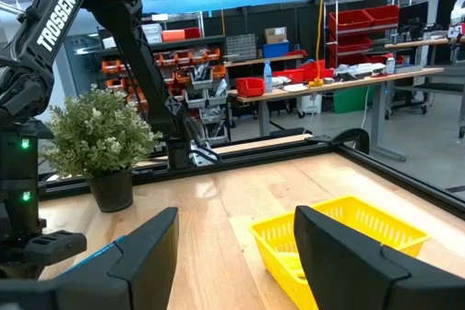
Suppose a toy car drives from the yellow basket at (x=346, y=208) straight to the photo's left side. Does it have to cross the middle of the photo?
Yes
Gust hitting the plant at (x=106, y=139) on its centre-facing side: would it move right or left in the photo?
Left
